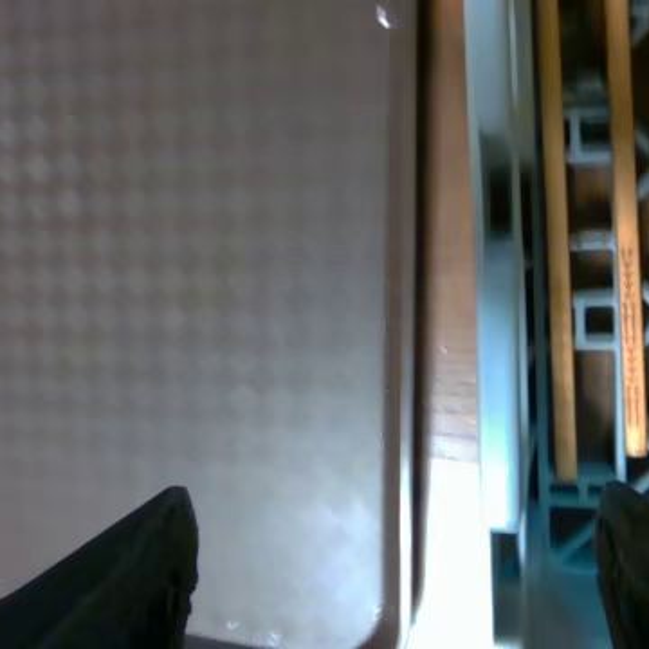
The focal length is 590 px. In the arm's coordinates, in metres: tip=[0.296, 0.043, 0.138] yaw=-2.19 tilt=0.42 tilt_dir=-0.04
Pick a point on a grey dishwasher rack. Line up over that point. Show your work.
Grey dishwasher rack: pixel (507, 363)
Spot straight below the gripper: (470, 385)
Offset right in the image ≈ 0.018 m
Offset up in the image ≈ 0.023 m
Image right, in the arm's axes = (cos(yaw), sin(yaw)) = (cos(-2.19), sin(-2.19)) = (-0.580, -0.814)
Image up, in the arm's axes = (-sin(yaw), cos(yaw)) = (0.814, -0.580)
Move = offset right × image right + offset up × image up = 0.018 × (-0.580, -0.814) + 0.023 × (0.814, -0.580) = (0.008, -0.028) m
Target = tip + move = (0.296, 0.043) + (0.008, -0.028) = (0.304, 0.015) m
Distance to move = √(0.008² + (-0.028)²) = 0.029 m
Lined up to begin with (within 0.02 m)? 0.029 ≥ 0.02, so no
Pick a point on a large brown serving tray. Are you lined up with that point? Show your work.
Large brown serving tray: pixel (121, 271)
Spot straight below the gripper: (470, 385)
Offset right in the image ≈ -0.157 m
Offset up in the image ≈ 0.044 m
Image right, in the arm's axes = (cos(yaw), sin(yaw)) = (cos(-2.19), sin(-2.19)) = (-0.580, -0.814)
Image up, in the arm's axes = (-sin(yaw), cos(yaw)) = (0.814, -0.580)
Move = offset right × image right + offset up × image up = -0.157 × (-0.580, -0.814) + 0.044 × (0.814, -0.580) = (0.127, 0.102) m
Target = tip + move = (0.296, 0.043) + (0.127, 0.102) = (0.423, 0.145) m
Distance to move = √(0.127² + 0.102²) = 0.163 m
Lined up (within 0.02 m)? 0.163 ≥ 0.02, so no
